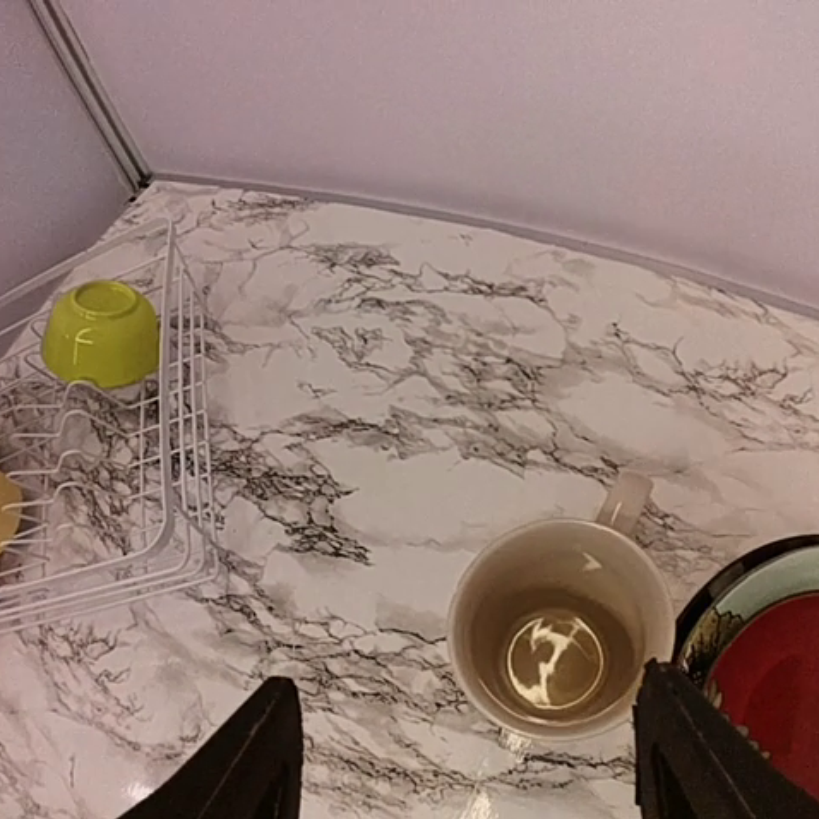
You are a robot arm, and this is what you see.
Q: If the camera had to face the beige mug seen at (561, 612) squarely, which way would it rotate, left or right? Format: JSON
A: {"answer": "right"}
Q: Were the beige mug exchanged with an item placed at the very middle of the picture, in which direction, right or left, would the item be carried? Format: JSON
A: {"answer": "right"}
